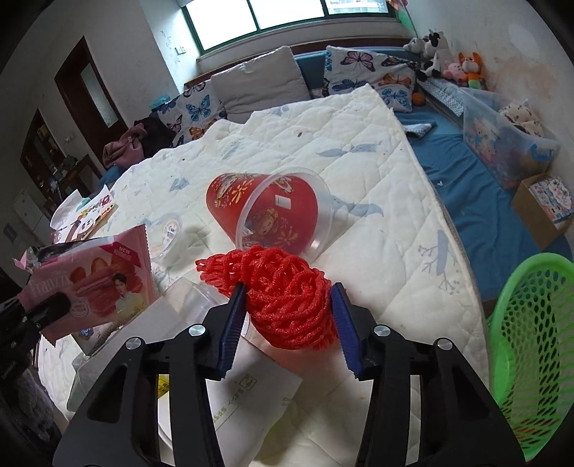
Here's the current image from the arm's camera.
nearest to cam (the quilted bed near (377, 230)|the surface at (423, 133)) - The quilted bed near (377, 230).
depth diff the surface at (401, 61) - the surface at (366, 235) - 0.75 m.
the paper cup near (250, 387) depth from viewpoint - 0.09 m.
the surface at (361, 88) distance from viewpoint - 0.40 m.
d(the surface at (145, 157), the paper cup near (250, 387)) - 1.89 m.
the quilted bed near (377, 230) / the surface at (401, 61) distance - 1.45 m.
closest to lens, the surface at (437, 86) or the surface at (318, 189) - The surface at (318, 189).
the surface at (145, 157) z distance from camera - 1.44 m.
